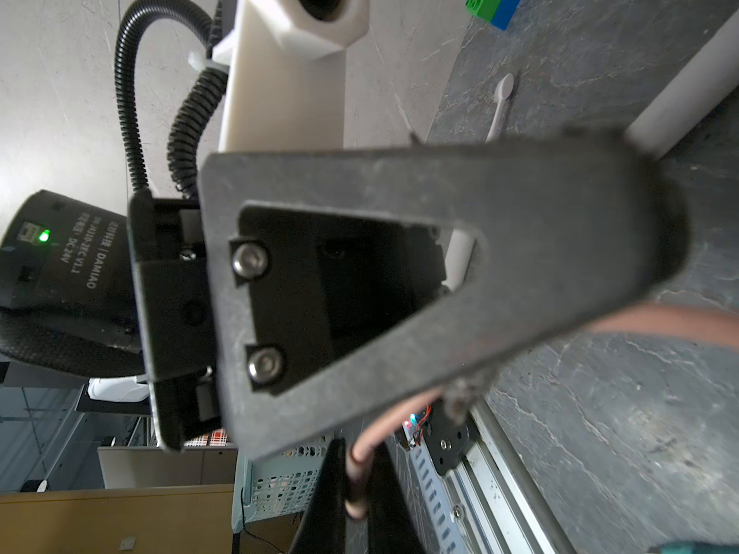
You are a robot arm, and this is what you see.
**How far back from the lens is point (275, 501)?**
22.9 inches

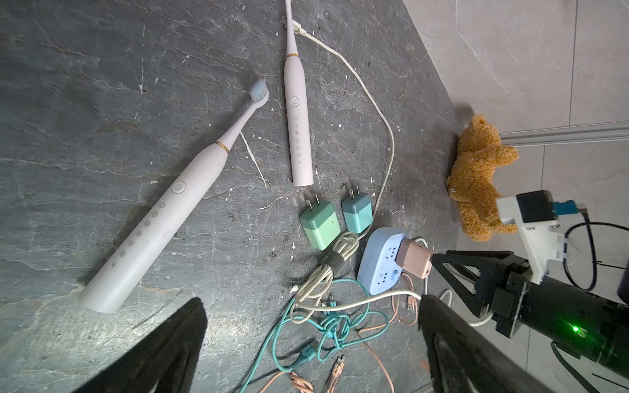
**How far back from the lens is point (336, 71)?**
12.2 inches

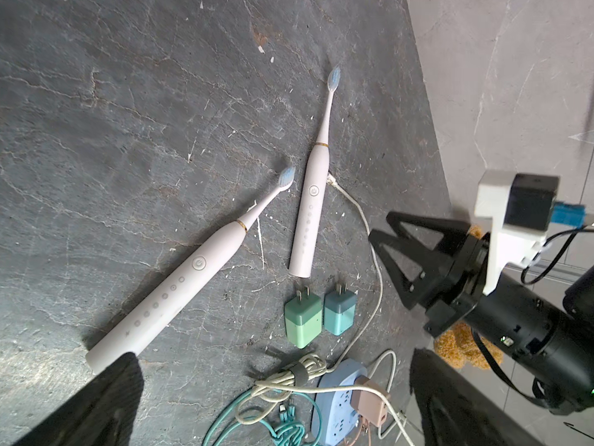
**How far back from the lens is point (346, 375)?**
16.1 inches

